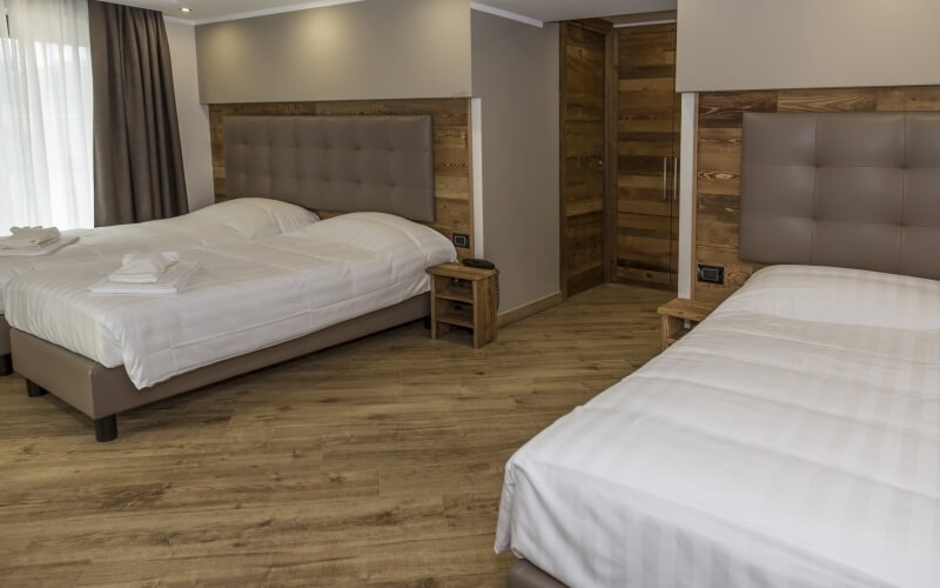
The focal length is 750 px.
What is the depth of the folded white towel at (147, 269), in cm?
331.2
